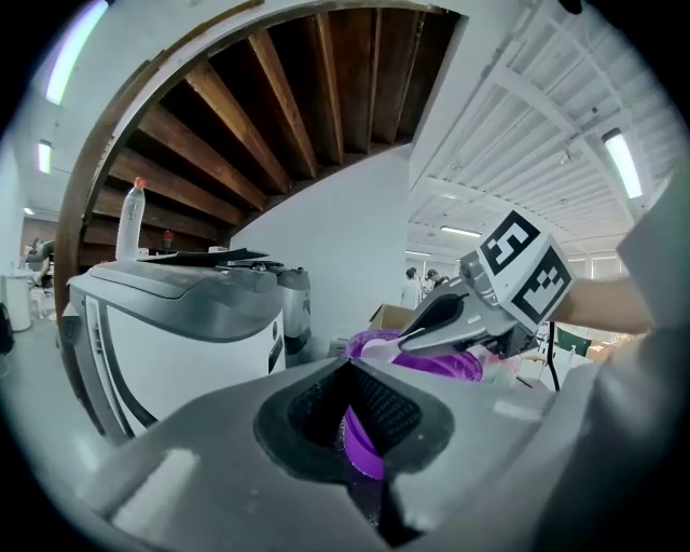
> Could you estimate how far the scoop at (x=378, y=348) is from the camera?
19.8 centimetres
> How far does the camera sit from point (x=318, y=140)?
98.7 centimetres
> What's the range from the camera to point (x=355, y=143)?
116.0 centimetres
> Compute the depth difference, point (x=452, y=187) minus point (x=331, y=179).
58.0 centimetres
